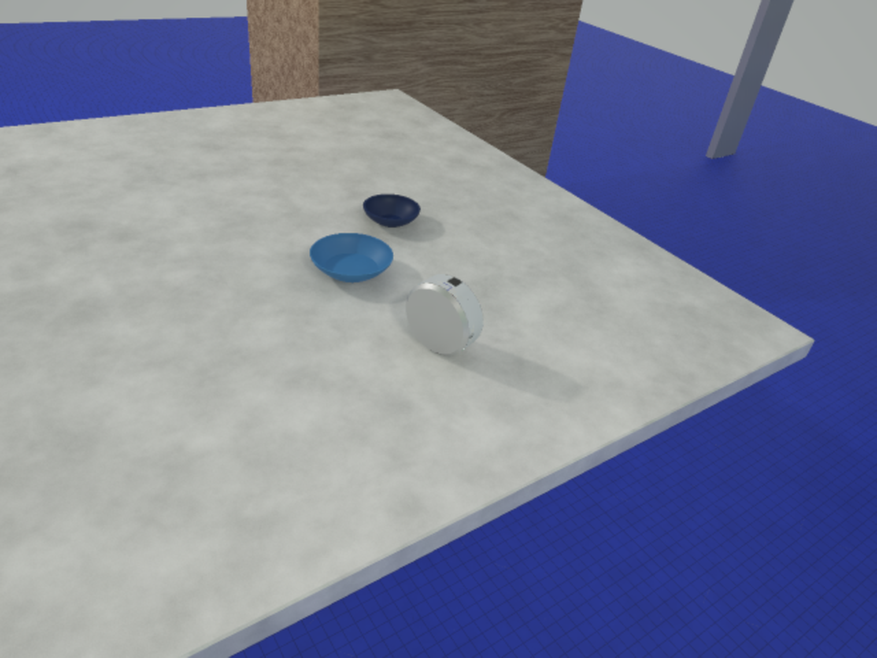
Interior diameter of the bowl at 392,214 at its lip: 8 centimetres
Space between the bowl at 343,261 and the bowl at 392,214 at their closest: 6 centimetres
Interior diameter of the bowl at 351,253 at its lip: 10 centimetres
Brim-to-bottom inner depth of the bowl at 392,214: 2 centimetres
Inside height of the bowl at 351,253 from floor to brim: 2 centimetres
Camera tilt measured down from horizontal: 36 deg
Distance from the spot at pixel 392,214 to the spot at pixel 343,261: 16 centimetres
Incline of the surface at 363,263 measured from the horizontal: 1 deg
